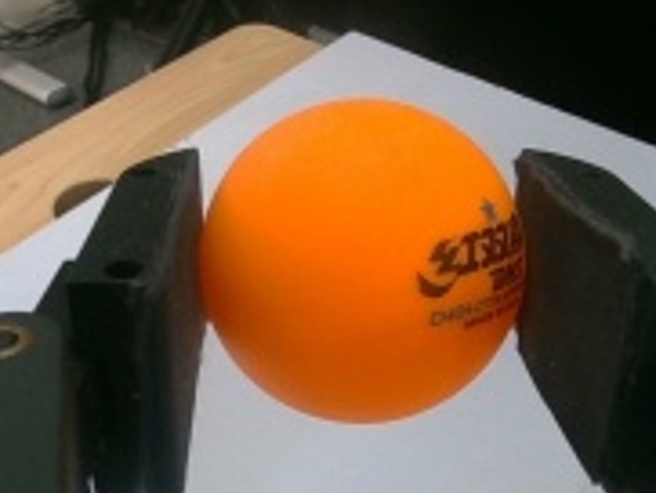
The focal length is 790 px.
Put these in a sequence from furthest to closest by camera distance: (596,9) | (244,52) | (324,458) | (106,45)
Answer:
(106,45)
(596,9)
(244,52)
(324,458)

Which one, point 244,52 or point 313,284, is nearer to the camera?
point 313,284

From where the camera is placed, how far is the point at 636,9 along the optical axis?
113.9 cm

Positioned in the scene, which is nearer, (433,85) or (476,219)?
(476,219)

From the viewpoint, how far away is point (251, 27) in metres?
0.66

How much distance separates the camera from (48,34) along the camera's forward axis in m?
1.99

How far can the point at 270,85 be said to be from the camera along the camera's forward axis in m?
0.55

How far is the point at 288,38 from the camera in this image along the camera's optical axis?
64.4cm

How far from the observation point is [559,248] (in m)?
0.10

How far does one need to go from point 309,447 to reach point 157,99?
0.33 metres

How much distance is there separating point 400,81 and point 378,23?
0.99m

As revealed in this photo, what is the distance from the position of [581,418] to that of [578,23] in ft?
4.02

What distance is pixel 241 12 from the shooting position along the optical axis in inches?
61.23

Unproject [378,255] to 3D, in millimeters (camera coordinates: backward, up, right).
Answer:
(-90, -1, 6)

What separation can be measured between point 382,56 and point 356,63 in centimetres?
2.3

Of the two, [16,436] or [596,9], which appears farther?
[596,9]

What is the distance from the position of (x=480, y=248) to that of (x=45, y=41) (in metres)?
2.08

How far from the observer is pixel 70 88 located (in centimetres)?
175.7

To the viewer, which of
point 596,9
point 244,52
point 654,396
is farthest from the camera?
point 596,9

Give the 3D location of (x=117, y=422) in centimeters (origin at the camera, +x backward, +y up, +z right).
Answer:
(-8.2, -1.9, -2.2)

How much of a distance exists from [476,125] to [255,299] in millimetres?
447

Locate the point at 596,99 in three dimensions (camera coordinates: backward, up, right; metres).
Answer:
(-1.253, 0.229, 0.420)

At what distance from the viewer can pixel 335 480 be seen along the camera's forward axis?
1.040 feet
